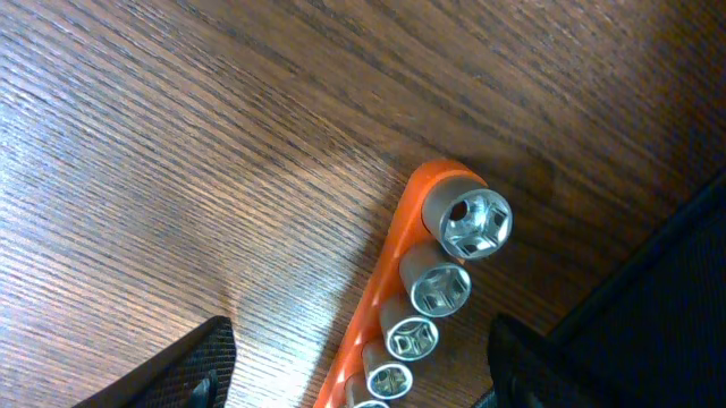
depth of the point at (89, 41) about 7.5 cm
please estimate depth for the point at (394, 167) about 9.3 cm
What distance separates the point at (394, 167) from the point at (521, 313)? about 6.4 cm
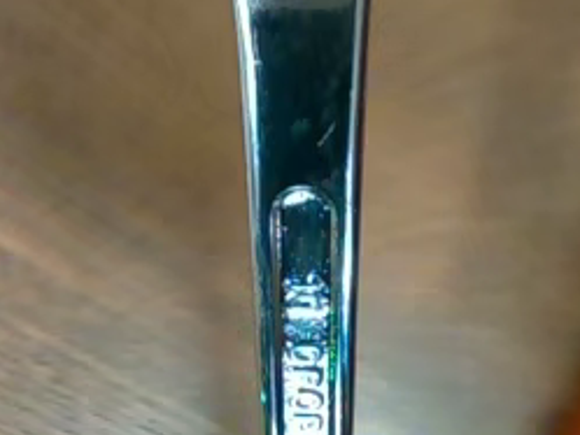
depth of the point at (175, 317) about 12.1 cm
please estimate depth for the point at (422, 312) about 13.0 cm
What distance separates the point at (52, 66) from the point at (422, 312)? about 7.1 cm
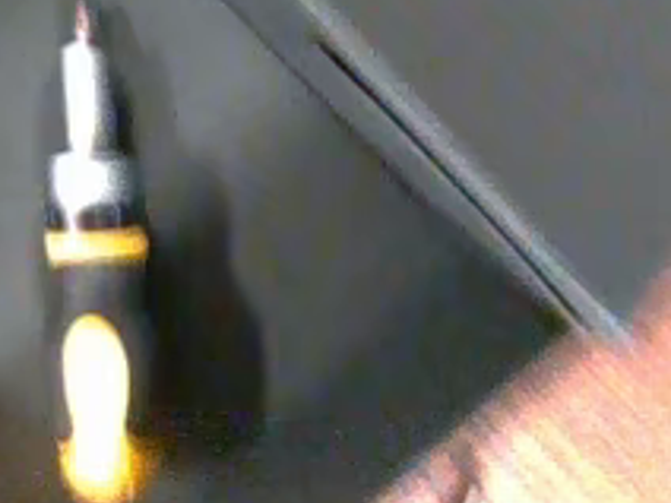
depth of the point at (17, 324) about 25.8 cm
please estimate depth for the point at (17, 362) about 26.0 cm
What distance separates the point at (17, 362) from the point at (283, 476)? about 7.5 cm
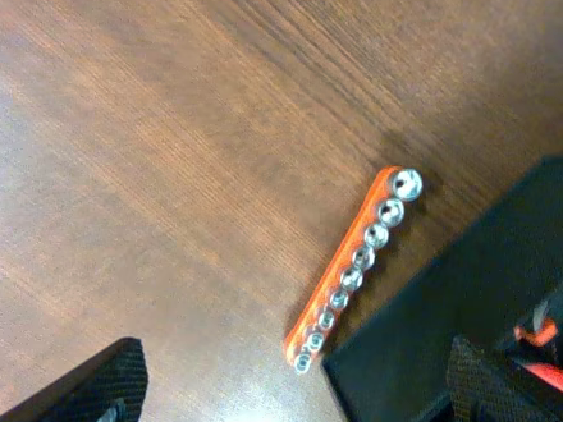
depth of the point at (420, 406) about 16.4 cm
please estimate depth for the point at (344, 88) about 22.2 cm
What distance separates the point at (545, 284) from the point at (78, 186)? about 22.0 cm
